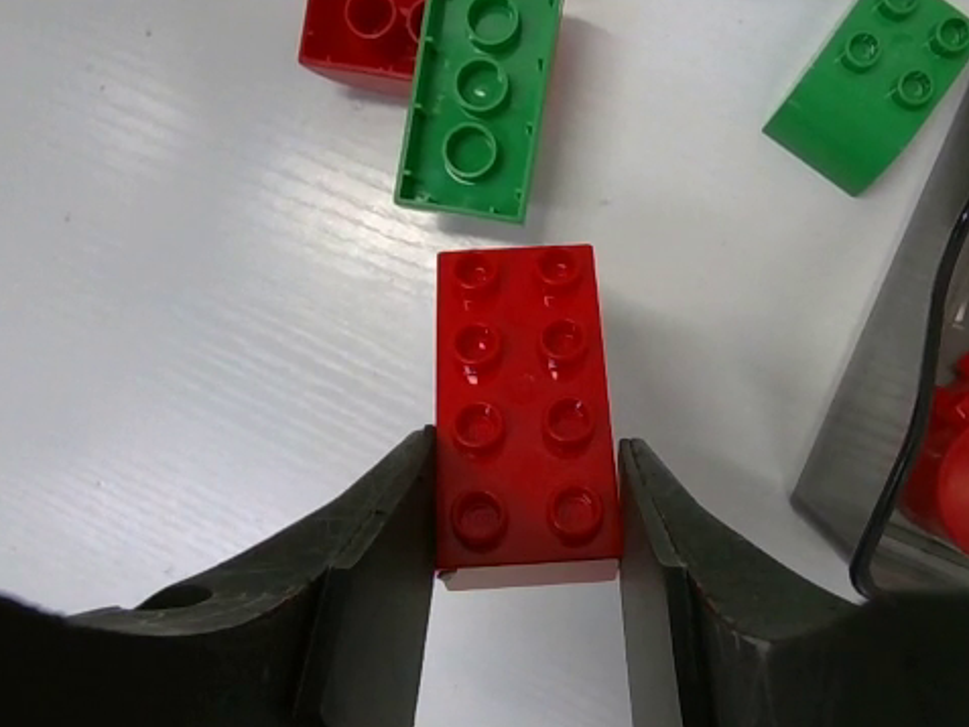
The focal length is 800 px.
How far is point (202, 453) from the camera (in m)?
0.224
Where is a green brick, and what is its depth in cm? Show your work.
Location: (888, 65)
Edges: (825, 45), (925, 118)
Size in the image = sqrt((925 - 825)^2 + (118 - 45)^2) = 124 px
Physical size: about 3.1 cm
Depth = focal length * physical size / size in the image = 800 * 3.1 / 124 = 20.0 cm
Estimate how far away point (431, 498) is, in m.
0.132
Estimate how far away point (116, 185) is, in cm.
22.3
